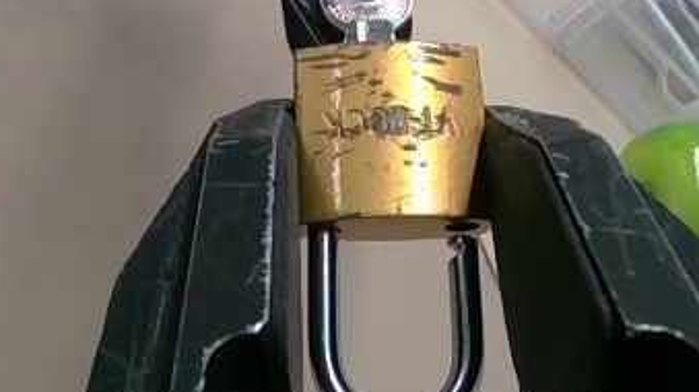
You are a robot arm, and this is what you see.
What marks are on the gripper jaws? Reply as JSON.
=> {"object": "gripper jaws", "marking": "pale scratches and worn edges"}
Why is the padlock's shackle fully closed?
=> It isn't; the shackle is open.
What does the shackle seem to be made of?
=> Shiny metal, probably steel
What does the brass padlock at (388, 135) measure across? A rough figure will do.
=> 1 inch
Which is further off, the brass padlock at (388, 135) or the key at (368, 1)?
=> the key
